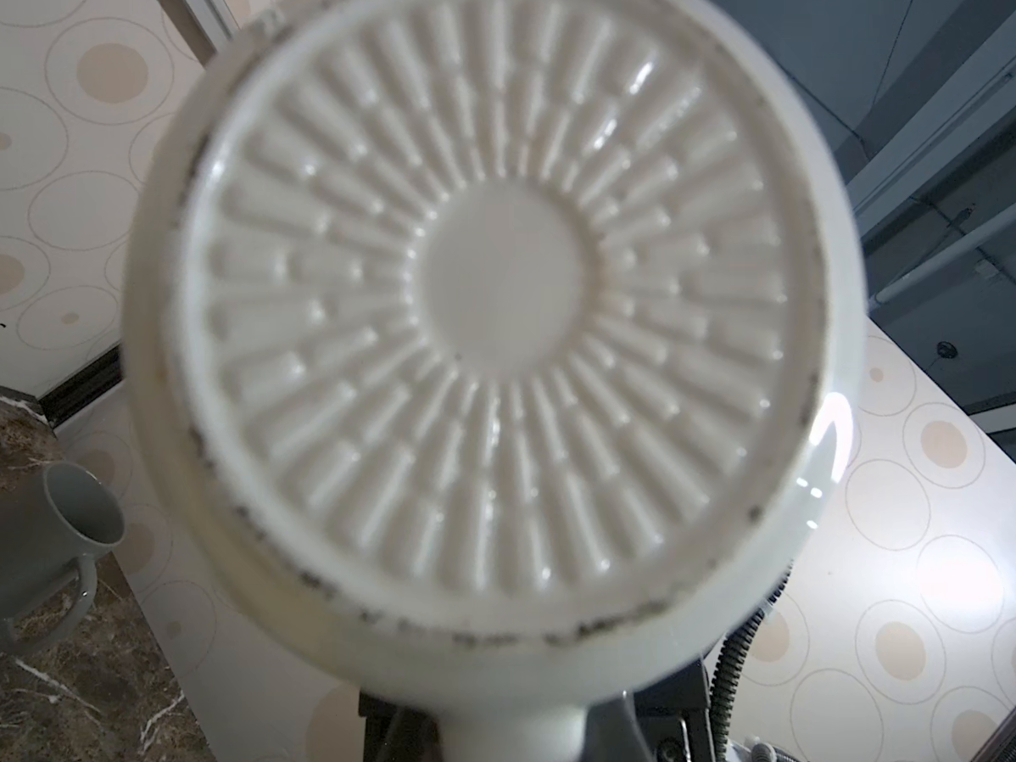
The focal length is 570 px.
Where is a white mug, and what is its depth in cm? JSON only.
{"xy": [493, 283], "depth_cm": 7.1}
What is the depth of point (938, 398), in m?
0.764
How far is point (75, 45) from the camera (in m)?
0.491
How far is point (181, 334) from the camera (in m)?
0.063
